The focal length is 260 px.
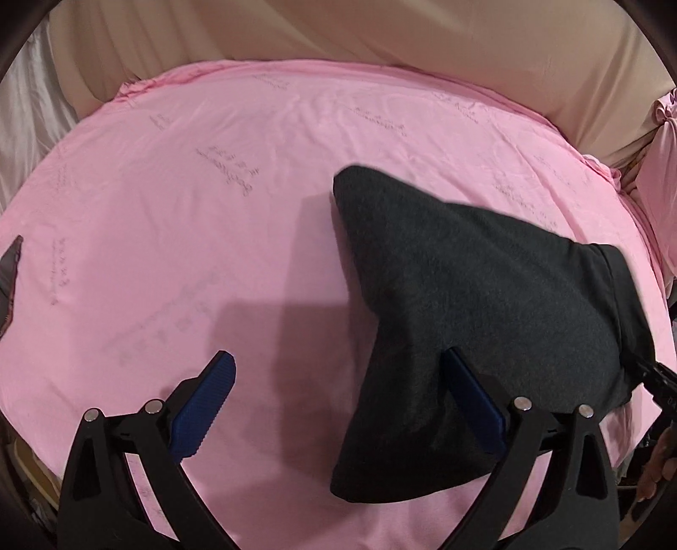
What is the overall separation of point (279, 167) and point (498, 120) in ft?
1.445

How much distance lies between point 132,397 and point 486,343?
0.205 m

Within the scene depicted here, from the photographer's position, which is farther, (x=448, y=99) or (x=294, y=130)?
(x=448, y=99)

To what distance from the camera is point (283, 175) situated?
8.55 inches

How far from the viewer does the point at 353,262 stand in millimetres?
174

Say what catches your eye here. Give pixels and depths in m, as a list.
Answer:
- pink sheet (190,190): 0.201 m

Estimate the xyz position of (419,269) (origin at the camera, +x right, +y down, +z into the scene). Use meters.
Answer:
(0.044, -0.004, 0.133)

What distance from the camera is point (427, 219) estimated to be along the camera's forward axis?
0.153 metres

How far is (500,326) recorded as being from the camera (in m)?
0.123

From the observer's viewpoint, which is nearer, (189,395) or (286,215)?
(189,395)

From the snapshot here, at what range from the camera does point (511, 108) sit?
0.397 meters

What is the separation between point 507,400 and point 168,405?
11.4 centimetres

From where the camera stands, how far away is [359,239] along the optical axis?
0.508 ft

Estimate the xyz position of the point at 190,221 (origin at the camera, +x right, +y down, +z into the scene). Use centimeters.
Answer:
(-11.8, -4.5, 18.2)

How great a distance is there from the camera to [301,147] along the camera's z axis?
24.5 cm

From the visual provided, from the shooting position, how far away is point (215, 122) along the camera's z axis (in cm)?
27.4

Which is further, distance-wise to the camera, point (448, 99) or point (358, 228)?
point (448, 99)

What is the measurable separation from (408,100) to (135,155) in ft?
1.406
